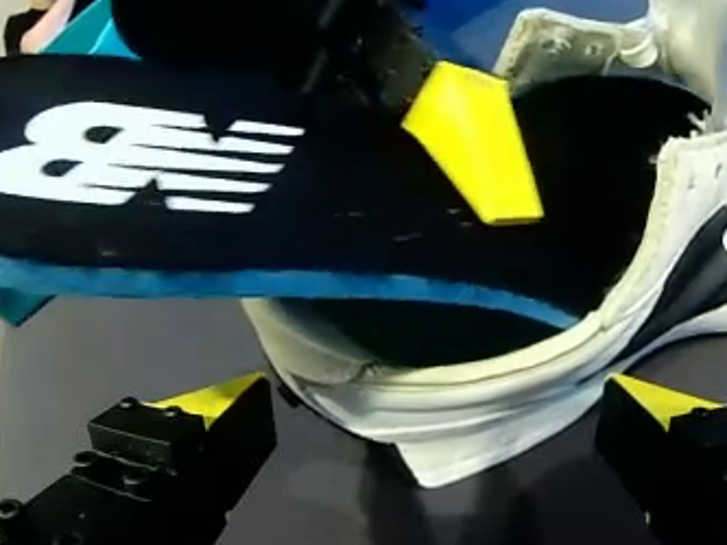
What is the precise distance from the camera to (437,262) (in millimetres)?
86

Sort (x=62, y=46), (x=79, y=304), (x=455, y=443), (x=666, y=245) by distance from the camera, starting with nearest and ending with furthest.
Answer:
(x=666, y=245)
(x=455, y=443)
(x=79, y=304)
(x=62, y=46)

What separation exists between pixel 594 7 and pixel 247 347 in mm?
339

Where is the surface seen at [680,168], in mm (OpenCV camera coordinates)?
(70, -22, 84)

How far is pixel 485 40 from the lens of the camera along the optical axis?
0.303 m

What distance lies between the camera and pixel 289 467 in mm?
208

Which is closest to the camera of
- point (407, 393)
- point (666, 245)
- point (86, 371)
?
point (666, 245)

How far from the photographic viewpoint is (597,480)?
0.491 feet

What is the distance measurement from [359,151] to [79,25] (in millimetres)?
649

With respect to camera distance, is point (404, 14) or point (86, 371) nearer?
point (404, 14)

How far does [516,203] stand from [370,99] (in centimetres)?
5.3

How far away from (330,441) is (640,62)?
0.201 metres

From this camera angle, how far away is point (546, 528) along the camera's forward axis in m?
0.150

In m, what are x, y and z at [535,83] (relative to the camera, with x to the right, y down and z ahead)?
(0.053, -0.059, 0.128)

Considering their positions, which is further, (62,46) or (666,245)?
(62,46)

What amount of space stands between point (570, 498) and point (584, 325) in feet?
0.318

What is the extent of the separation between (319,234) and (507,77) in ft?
0.289

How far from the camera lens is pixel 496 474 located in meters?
0.169

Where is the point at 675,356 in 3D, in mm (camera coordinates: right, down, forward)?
(125, 39, 156)

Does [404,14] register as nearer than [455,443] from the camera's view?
Yes

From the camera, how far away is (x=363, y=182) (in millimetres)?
91

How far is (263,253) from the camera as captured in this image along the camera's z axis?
70mm

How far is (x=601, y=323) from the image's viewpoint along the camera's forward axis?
0.321 ft
